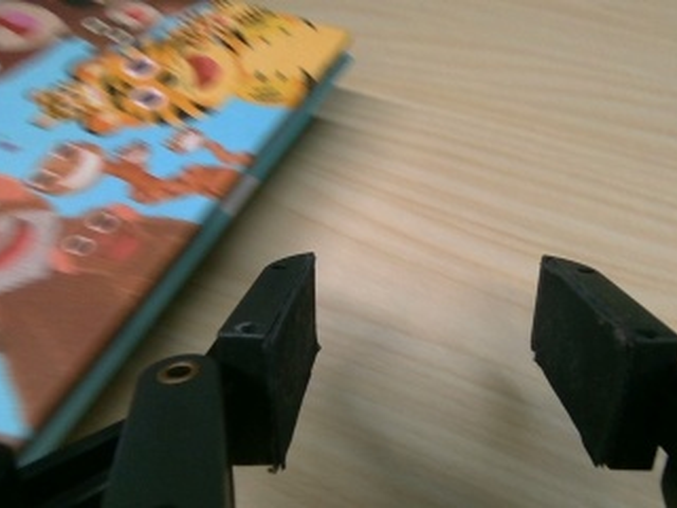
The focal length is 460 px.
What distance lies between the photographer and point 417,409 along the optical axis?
0.109 m

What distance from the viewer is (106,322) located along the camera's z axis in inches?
3.72

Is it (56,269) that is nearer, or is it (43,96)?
(56,269)

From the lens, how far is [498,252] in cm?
13.4

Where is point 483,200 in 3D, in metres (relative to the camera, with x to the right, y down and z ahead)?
(0.047, -0.017, 0.145)

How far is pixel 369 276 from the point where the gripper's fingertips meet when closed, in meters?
0.023

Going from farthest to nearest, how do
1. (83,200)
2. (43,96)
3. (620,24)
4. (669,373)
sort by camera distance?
(620,24) → (43,96) → (83,200) → (669,373)

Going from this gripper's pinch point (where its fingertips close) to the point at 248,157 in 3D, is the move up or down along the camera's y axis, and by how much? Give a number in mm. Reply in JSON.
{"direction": "up", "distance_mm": 31}

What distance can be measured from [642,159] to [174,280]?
0.509 feet

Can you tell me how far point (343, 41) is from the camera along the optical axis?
14.8 cm

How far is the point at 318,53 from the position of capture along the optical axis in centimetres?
14.3

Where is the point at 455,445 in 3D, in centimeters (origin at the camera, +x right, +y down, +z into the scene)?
(2.7, 4.4, 10.4)

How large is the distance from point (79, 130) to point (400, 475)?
117 millimetres

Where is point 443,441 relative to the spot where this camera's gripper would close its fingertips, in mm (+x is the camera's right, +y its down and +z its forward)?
(5, 37, -6)

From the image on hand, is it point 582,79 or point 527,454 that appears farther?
point 582,79

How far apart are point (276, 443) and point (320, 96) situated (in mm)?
107

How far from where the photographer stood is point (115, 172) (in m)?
0.117

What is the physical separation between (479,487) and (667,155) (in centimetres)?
13.3

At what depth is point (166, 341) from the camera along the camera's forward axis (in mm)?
124

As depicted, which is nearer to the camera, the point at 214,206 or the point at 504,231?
the point at 214,206

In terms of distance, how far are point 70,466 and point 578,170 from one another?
157mm

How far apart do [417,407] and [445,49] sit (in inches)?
6.04

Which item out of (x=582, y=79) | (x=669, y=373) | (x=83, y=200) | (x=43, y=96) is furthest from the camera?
(x=582, y=79)

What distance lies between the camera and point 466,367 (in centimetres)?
11.4

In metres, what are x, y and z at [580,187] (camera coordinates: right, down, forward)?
(0.081, -0.022, 0.146)

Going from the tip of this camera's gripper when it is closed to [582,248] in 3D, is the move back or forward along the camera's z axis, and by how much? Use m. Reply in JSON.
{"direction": "forward", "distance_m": 0.022}

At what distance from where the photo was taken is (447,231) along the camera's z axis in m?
0.139
